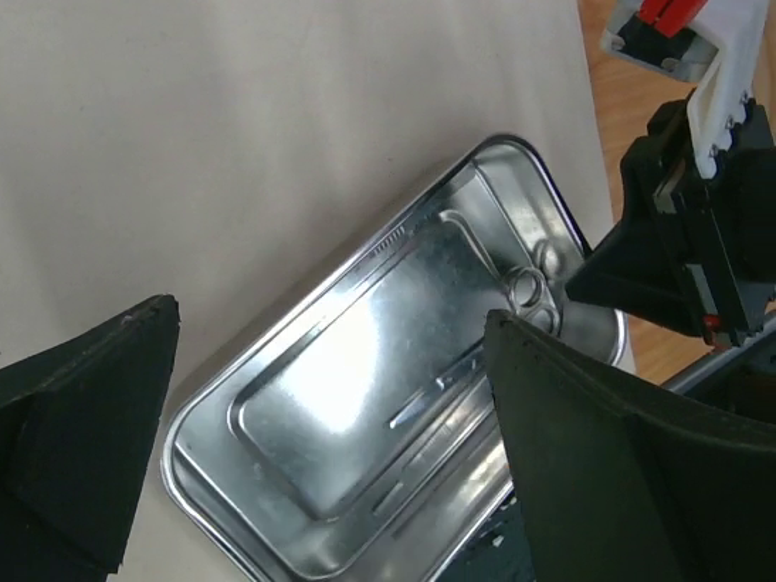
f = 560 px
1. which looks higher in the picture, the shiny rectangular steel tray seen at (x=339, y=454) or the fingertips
The fingertips.
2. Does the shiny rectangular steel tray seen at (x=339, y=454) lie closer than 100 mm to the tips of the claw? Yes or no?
No.
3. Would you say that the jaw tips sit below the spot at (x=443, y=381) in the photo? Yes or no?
No.
